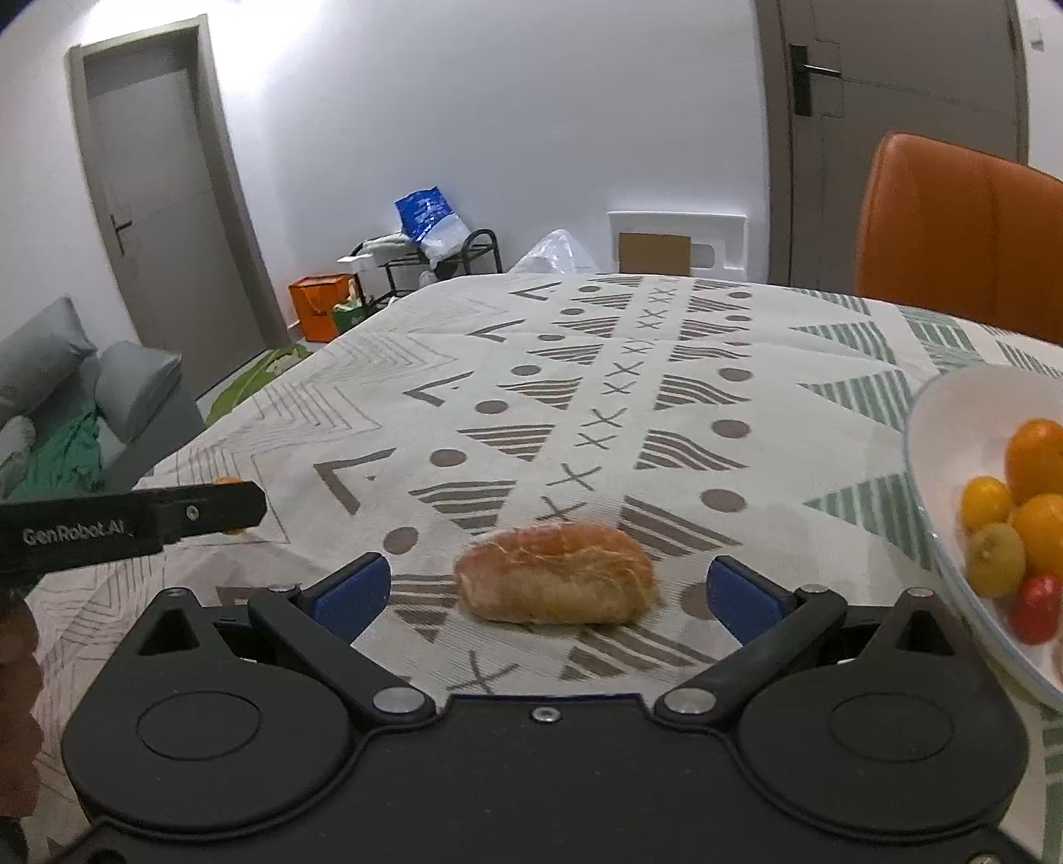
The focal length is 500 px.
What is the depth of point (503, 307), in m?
0.40
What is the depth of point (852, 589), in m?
0.14
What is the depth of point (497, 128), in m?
1.51
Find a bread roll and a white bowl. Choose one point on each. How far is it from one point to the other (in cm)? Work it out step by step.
Bread roll: at (555, 572), depth ≈ 16.1 cm
White bowl: at (931, 426), depth ≈ 16.1 cm
Offset in the image plane ≈ 16.4 cm
Depth offset = 16.1 - 16.1 = 0.0 cm
Straight-line distance = √(offset in the image plane² + depth offset²) = √(16.4² + 0.0²) = 16.4 cm
